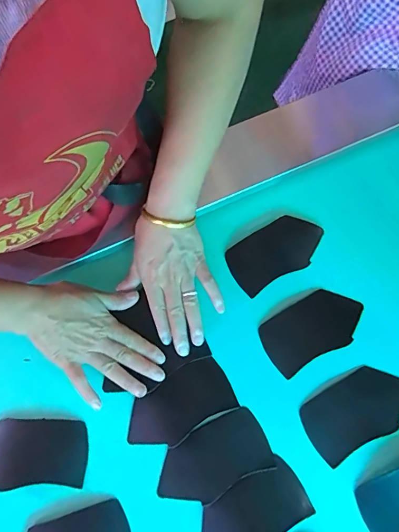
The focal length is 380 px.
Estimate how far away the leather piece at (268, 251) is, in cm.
50.3
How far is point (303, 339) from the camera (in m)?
0.462
